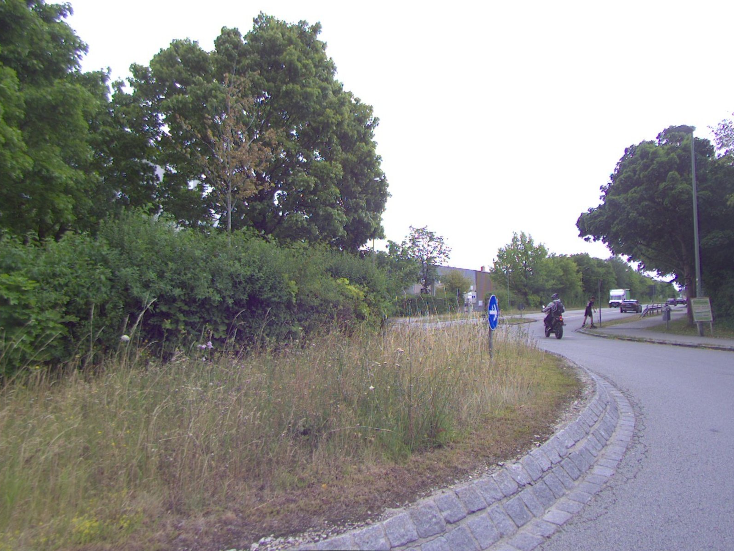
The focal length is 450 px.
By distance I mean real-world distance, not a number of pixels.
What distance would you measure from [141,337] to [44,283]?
1284mm

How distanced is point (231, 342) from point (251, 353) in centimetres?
67

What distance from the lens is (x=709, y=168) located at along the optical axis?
905 inches

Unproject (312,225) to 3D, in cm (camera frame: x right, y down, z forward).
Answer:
(-152, -134, 1246)

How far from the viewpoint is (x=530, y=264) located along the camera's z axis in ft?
228

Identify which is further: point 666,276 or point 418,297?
point 418,297

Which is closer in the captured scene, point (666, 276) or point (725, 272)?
point (725, 272)

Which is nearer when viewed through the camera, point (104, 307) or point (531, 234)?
point (104, 307)

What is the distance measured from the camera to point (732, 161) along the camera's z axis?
69.8 feet

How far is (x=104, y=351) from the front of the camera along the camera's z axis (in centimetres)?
558

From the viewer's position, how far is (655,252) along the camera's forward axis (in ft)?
90.0

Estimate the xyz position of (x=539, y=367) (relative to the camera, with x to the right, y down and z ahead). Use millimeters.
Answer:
(2725, 1393, 7320)

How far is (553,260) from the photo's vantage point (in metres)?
79.6

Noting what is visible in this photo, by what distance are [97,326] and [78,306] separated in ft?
1.12

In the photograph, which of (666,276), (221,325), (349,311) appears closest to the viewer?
(221,325)

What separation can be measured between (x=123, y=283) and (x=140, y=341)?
79cm

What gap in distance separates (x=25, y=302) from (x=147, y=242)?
1795 mm

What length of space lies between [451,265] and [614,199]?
34.3 meters

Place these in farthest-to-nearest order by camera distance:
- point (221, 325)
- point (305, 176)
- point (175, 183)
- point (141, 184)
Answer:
point (175, 183)
point (141, 184)
point (305, 176)
point (221, 325)

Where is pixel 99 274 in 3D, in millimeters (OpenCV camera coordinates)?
(-3518, -8, 5734)

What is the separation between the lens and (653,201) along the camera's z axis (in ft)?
74.0

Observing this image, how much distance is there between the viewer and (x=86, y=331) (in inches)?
214

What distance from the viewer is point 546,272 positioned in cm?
7539
